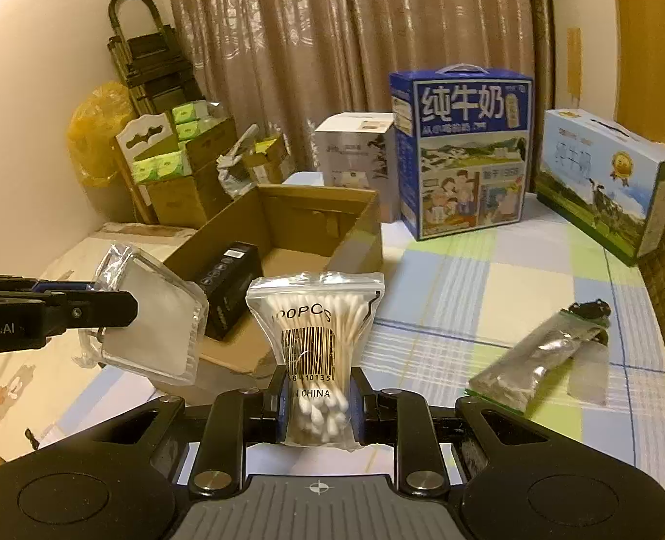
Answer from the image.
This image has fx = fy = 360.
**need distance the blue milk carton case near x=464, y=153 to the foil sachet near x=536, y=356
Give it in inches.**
About 13.4 in.

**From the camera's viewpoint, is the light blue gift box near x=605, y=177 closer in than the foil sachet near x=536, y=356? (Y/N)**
N.

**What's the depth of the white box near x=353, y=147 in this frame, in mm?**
Its depth is about 616 mm.

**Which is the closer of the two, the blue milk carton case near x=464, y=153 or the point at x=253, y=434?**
The point at x=253, y=434, it seems.

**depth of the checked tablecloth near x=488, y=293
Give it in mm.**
Looks like 501 mm.

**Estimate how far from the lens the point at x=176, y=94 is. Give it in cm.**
Somewhere near 177.4 cm.

